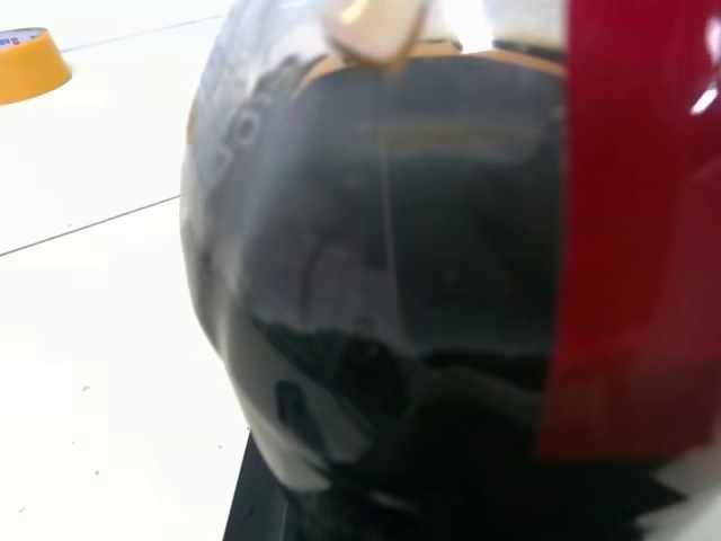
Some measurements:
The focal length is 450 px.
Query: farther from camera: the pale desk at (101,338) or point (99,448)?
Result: the pale desk at (101,338)
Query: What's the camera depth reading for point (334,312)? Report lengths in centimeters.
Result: approx. 8.8cm
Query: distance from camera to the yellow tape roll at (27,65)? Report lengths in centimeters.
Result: approx. 37.6cm
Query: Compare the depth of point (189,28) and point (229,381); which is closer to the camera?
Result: point (229,381)
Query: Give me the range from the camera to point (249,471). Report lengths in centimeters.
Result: approx. 12.3cm
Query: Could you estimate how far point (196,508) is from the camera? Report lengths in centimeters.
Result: approx. 11.8cm
